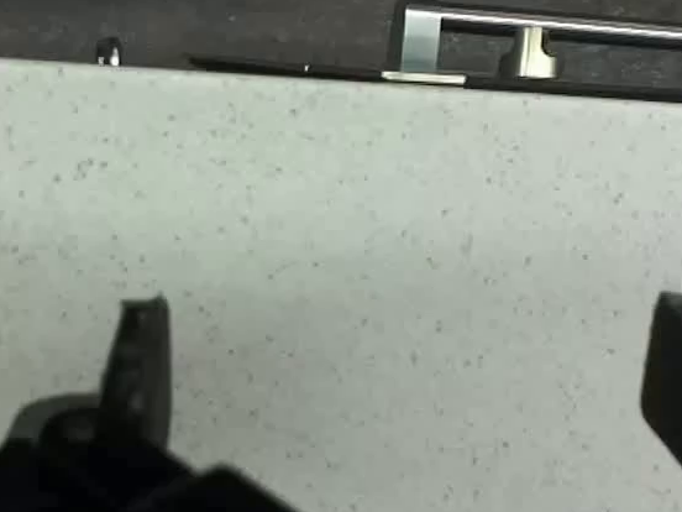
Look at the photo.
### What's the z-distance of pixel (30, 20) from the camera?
112.7 cm

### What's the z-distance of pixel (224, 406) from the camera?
30.4 cm

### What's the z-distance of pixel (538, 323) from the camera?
33.4 cm

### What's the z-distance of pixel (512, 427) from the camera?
34.1 cm

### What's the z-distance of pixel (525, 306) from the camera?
33.1 cm

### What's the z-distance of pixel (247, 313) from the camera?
29.9 cm

